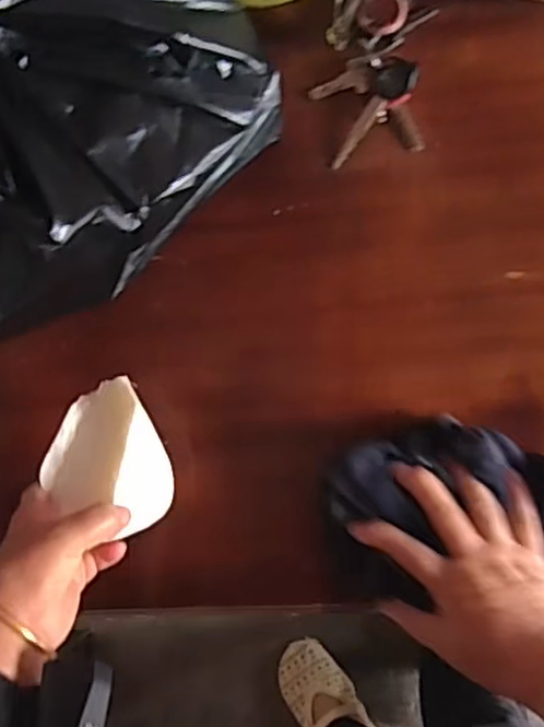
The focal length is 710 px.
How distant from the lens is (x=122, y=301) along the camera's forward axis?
55.9 centimetres

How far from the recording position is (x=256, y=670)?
1168 mm

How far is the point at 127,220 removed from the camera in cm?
43.4

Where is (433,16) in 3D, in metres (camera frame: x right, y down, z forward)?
(0.120, -0.260, 0.550)

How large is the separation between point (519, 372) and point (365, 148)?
199mm

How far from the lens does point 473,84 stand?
1.770 feet

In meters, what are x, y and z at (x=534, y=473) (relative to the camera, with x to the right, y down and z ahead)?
(0.175, 0.074, 0.485)

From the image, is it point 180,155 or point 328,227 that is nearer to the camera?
point 180,155

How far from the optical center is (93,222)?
1.365ft

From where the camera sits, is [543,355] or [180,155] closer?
[180,155]

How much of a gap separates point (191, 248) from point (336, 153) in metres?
0.130

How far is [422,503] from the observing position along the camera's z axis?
0.476 meters

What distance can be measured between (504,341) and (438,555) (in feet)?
0.522

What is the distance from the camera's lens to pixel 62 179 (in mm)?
408

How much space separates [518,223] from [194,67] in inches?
9.94

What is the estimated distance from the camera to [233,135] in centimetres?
48.3

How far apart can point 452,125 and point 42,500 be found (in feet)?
1.292

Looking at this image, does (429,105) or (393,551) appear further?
(429,105)

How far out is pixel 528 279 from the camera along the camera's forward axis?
519 millimetres

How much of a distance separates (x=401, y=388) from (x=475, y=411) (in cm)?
5.4

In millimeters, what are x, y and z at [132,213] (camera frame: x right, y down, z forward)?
(-86, -92, 437)
